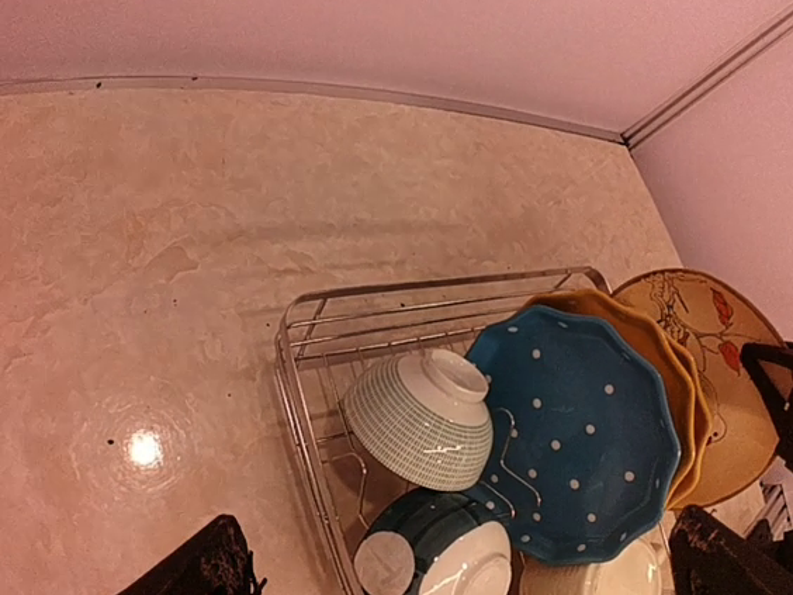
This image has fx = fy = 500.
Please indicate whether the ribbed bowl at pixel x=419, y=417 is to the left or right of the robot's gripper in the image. left
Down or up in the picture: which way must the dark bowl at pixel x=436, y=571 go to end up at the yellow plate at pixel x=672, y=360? up
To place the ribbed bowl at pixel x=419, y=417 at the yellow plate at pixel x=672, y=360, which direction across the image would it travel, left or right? right
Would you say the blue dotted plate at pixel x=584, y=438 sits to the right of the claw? yes
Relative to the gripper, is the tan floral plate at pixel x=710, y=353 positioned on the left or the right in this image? right
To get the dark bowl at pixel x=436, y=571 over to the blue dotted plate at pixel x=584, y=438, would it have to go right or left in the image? right
